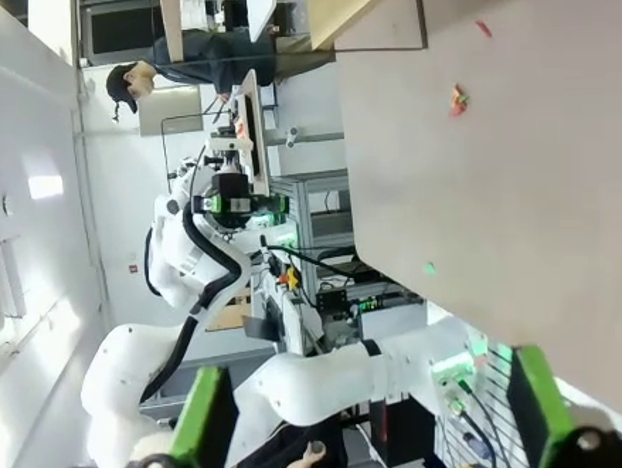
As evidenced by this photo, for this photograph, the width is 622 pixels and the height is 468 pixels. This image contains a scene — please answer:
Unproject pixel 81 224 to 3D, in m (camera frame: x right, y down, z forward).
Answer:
(-2.618, -0.098, 5.501)

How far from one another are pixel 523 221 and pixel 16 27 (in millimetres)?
4590

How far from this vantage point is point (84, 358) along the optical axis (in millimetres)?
4832

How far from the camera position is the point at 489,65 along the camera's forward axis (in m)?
0.511

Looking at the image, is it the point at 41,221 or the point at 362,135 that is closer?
the point at 362,135

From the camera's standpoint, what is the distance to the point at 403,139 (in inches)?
29.98

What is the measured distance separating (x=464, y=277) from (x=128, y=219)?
589.0cm

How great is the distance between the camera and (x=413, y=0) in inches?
25.16

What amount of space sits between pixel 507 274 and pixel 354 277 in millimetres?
2014

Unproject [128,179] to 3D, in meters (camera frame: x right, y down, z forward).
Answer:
(-2.197, -0.652, 5.921)

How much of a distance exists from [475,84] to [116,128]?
5890 millimetres

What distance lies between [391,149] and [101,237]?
19.000ft

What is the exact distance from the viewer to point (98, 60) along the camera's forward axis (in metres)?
5.541

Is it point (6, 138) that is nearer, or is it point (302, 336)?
point (302, 336)

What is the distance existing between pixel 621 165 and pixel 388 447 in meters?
2.127

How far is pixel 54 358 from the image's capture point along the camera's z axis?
152.84 inches

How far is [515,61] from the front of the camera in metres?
0.465

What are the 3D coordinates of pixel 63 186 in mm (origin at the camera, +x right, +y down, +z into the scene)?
(-2590, -489, 4961)

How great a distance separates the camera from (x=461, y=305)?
665 mm

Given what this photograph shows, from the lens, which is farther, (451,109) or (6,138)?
(6,138)

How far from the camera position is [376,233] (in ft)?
3.099

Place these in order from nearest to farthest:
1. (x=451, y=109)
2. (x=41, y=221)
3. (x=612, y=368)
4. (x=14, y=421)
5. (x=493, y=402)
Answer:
1. (x=612, y=368)
2. (x=451, y=109)
3. (x=493, y=402)
4. (x=14, y=421)
5. (x=41, y=221)

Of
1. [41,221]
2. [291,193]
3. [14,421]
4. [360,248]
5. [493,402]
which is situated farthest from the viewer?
[41,221]
